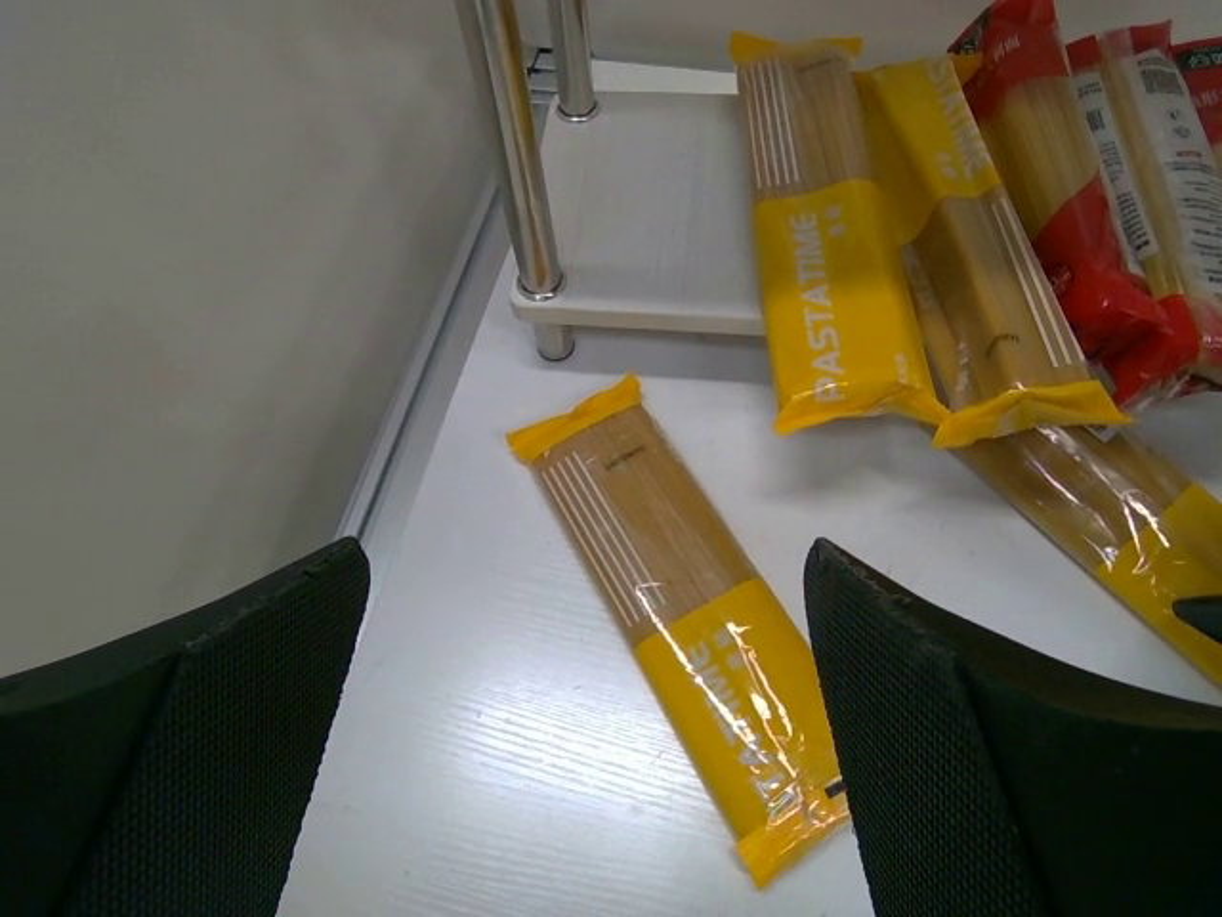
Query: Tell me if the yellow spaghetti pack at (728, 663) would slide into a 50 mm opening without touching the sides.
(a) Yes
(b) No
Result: (b) No
